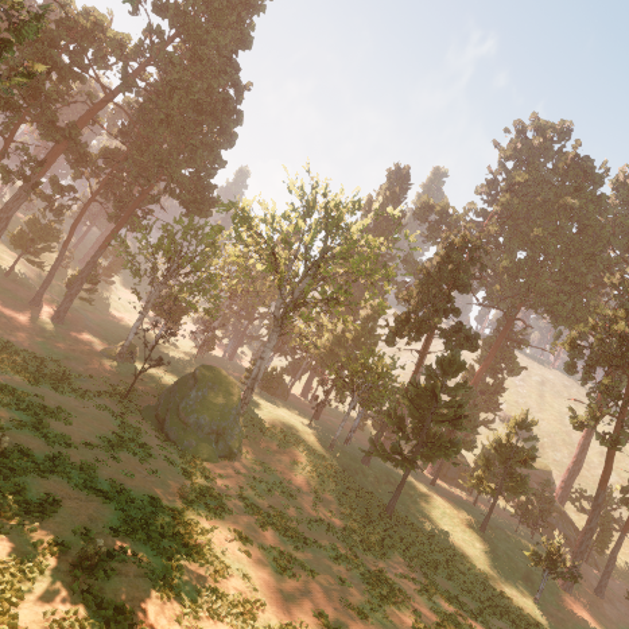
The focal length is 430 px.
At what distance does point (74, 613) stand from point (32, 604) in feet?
3.52

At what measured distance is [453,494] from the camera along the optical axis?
46.4 metres

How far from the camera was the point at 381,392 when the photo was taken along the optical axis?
37.5 meters

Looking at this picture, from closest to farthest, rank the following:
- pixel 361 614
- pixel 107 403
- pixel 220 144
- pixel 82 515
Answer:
1. pixel 82 515
2. pixel 361 614
3. pixel 107 403
4. pixel 220 144

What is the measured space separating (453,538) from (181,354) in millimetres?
35126

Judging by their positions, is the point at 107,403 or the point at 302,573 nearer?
the point at 302,573

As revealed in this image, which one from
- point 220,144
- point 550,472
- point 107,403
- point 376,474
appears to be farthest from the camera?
point 550,472

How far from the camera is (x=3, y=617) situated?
11.7 meters

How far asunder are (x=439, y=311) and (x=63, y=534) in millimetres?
30414

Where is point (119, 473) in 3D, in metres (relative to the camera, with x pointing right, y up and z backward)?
(-9.00, -7.38, -21.74)

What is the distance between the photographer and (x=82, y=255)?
79.8m

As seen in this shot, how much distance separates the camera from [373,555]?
28.2 metres

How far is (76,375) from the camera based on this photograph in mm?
33712

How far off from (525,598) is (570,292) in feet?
109

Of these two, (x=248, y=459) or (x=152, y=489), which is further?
(x=248, y=459)

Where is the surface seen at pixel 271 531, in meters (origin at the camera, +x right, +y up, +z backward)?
(-2.21, -11.91, -24.88)

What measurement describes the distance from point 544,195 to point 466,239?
21.0 metres

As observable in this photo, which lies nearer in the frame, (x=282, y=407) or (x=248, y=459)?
(x=248, y=459)

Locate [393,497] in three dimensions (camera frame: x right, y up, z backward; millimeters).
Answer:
(6512, -14478, -34623)

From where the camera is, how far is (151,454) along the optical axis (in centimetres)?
2545

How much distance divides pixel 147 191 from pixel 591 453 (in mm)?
82681

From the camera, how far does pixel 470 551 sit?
34.5 meters

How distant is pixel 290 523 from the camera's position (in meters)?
27.2
